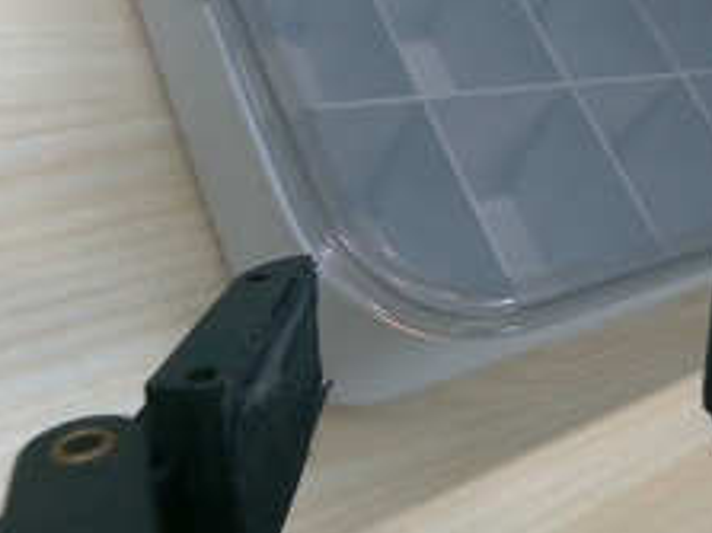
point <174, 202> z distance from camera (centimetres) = 23.3
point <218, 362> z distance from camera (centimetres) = 7.4
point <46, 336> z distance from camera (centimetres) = 20.4
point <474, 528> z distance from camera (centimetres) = 21.2
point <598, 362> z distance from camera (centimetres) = 25.5
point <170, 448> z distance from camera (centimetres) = 7.2
